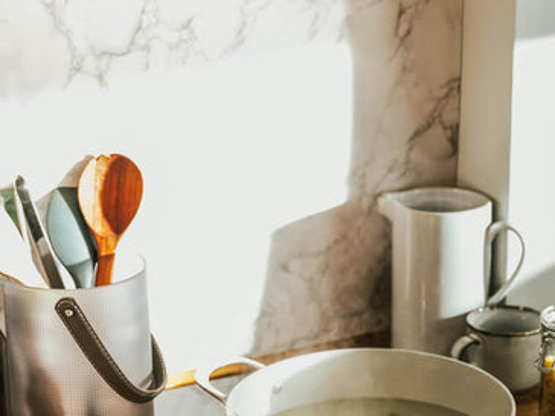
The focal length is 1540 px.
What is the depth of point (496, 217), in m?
1.81
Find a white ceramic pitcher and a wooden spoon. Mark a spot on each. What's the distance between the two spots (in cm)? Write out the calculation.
White ceramic pitcher: at (439, 262), depth ≈ 173.4 cm
Wooden spoon: at (109, 204), depth ≈ 156.4 cm
Gap in the image plane ≈ 34.7 cm
Depth gap = 173.4 − 156.4 = 17.0 cm
Straight-line distance = √(gap in the image plane² + depth gap²) = √(34.7² + 17.0²) = 38.6 cm
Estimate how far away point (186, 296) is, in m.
1.75
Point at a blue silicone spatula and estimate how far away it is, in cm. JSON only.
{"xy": [70, 235], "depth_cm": 156.0}
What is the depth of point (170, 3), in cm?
162.9
